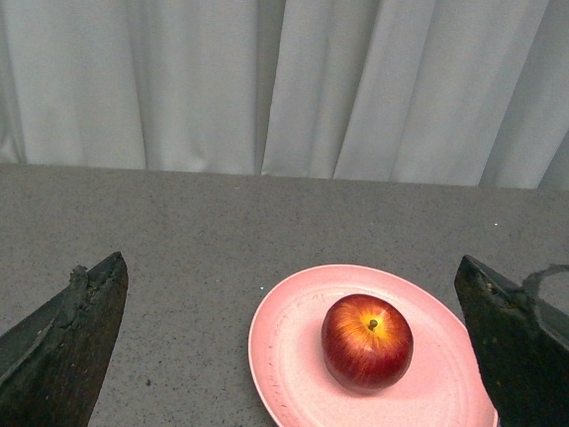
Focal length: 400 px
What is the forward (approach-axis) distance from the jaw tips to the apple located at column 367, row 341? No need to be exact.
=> 0.15m
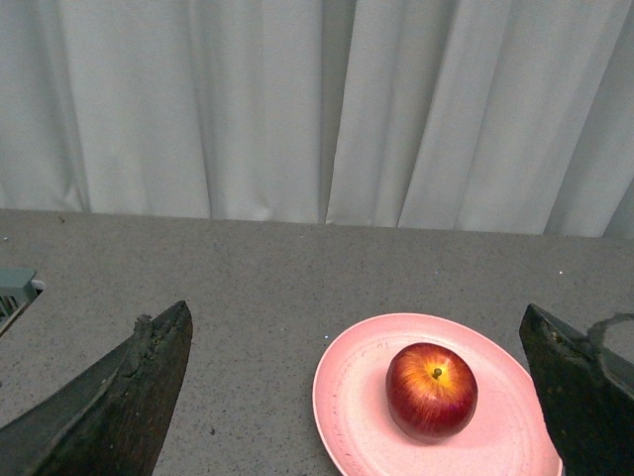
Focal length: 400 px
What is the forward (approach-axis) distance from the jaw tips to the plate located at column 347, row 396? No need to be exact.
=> 0.19m
